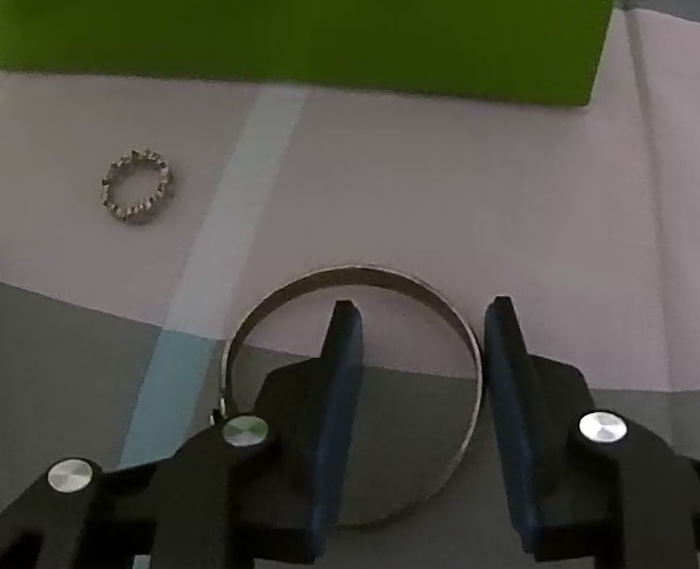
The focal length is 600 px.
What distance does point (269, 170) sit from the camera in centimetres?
15.9

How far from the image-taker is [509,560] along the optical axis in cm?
11.0

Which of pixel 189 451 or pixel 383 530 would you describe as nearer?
pixel 189 451

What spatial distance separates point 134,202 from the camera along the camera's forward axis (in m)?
0.161

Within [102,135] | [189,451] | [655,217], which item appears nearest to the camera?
[189,451]

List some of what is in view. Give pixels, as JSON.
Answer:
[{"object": "silver bangle", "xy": [358, 279]}]

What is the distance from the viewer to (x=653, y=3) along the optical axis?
0.173 metres

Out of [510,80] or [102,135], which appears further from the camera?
[102,135]

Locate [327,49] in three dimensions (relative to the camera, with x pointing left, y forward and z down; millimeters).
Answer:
(7, 154, -64)

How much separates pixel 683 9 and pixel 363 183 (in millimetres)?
134

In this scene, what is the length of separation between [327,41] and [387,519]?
0.394 feet

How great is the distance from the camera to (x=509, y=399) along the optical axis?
0.093 meters

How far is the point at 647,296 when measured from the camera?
0.129 metres

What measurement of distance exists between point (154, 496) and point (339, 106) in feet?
0.402

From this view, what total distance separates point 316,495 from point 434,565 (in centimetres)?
4.8

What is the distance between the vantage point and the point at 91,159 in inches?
6.67

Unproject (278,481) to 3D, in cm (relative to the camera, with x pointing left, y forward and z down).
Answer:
(1.0, 8.1, 2.8)

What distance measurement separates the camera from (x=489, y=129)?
0.156m
